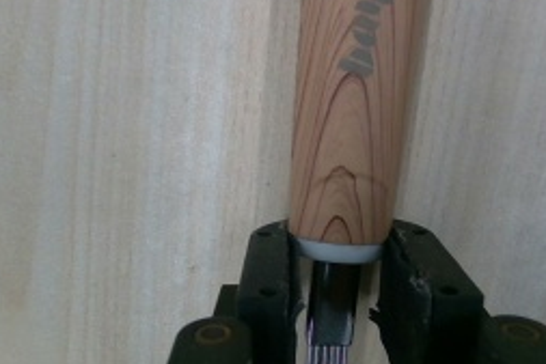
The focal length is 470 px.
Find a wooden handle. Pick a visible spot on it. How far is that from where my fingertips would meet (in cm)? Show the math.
Where the fingertips would meet: at (340, 257), depth ≈ 11.4 cm
Wooden handle: at (361, 7), depth ≈ 7.4 cm
Ahead = object depth - fingertip depth = 7.4 - 11.4 = -4.0 cm
Right of the fingertips ≈ 0.0 cm
Down from the fingertips ≈ -4.2 cm
Distance = √(ahead² + right² + down²) = √((-4.0)² + 0.0² + (-4.2)²) = 5.8 cm
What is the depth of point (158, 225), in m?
0.116
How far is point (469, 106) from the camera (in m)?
0.103
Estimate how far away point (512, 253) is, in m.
0.111
